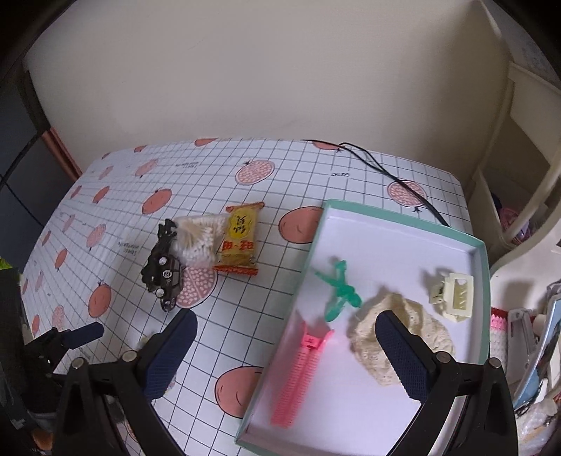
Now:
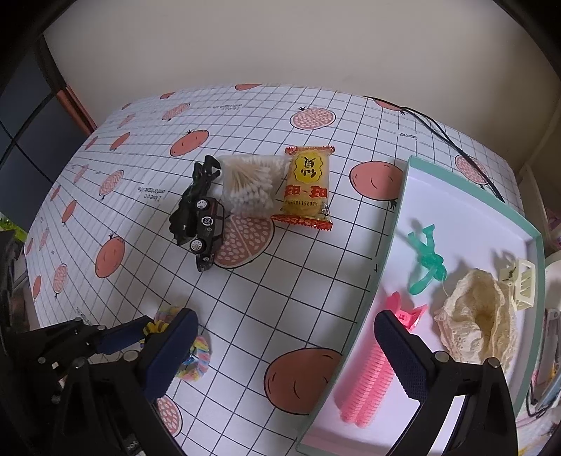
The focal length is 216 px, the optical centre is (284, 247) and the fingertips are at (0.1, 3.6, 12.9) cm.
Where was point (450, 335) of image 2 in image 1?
[362, 354]
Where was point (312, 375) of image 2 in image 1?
[248, 387]
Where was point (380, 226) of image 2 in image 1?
[301, 266]
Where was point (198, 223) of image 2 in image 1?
[161, 276]
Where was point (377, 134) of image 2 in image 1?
[309, 179]
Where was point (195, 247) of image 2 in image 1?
[159, 294]
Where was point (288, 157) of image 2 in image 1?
[228, 215]
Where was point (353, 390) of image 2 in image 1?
[278, 398]
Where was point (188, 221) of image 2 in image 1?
[155, 273]
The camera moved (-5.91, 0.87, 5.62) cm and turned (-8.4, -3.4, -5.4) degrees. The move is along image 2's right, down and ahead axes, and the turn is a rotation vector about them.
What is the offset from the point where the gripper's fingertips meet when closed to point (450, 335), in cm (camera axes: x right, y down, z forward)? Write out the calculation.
Same point in image 1: (362, 354)
Lens distortion: too large to triangulate
Depth by eye ≈ 12.5 cm
Right of the camera ≈ 13.4 cm
Down from the camera ≈ 7.1 cm
From the fingertips = (right, down, depth) - fingertips = (13.4, 7.1, 12.5) - (0.1, 3.6, 12.9) = (13.3, 3.5, -0.4) cm
Between the fingers? no
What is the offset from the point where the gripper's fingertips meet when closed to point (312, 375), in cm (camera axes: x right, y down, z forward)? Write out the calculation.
Same point in image 1: (248, 387)
Lens distortion: too large to triangulate
Depth by eye ≈ 15.1 cm
Right of the camera ≈ 2.3 cm
Down from the camera ≈ 10.3 cm
From the fingertips = (right, down, depth) - fingertips = (2.3, 10.3, 15.1) - (0.1, 3.6, 12.9) = (2.2, 6.7, 2.2) cm
Between the fingers? no
